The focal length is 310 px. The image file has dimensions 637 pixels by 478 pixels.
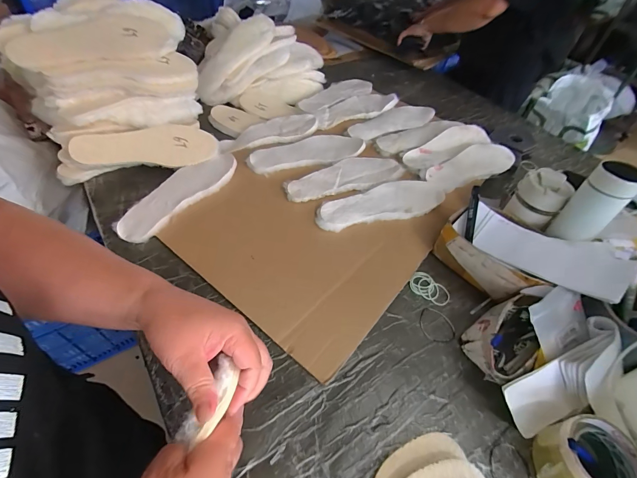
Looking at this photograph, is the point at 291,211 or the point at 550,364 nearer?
the point at 550,364

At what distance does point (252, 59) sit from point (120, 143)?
427 mm

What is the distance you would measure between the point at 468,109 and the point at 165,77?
90.6 cm

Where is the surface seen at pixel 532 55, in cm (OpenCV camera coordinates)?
(68.5, -59.0, 100.6)

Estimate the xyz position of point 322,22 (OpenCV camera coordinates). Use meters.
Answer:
(0.019, -0.909, 1.319)

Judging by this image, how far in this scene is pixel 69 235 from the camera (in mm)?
303

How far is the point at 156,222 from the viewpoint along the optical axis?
1.934 feet

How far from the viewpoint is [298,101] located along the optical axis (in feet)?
2.965

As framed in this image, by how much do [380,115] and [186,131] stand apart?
51.6cm

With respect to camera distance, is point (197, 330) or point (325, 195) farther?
point (325, 195)

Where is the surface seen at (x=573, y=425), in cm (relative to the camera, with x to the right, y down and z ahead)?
(31.6, 23.0, 38.8)

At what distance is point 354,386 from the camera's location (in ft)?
1.495

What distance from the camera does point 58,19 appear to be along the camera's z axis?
0.612 metres

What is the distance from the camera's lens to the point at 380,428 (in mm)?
422

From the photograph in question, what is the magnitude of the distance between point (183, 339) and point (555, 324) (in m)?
0.487

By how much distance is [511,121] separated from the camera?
3.240 feet

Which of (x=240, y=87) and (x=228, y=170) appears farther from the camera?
(x=240, y=87)

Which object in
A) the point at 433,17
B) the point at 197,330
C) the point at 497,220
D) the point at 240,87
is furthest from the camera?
the point at 433,17

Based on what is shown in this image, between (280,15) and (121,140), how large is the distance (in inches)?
54.03

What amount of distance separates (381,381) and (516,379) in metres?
0.178

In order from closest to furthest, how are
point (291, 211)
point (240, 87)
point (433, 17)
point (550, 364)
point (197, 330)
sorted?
point (197, 330) → point (550, 364) → point (291, 211) → point (240, 87) → point (433, 17)

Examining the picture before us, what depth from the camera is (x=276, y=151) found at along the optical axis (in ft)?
2.456

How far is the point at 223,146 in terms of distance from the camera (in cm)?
77.7
